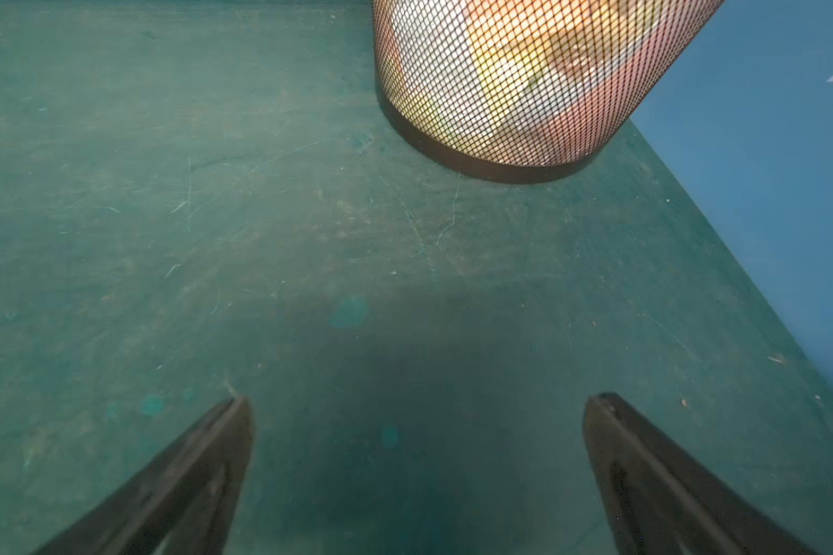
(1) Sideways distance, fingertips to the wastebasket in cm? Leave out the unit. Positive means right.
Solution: 5.5
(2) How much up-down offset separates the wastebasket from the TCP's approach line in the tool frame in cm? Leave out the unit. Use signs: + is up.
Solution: 9.3
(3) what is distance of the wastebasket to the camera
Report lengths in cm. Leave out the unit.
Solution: 16.0
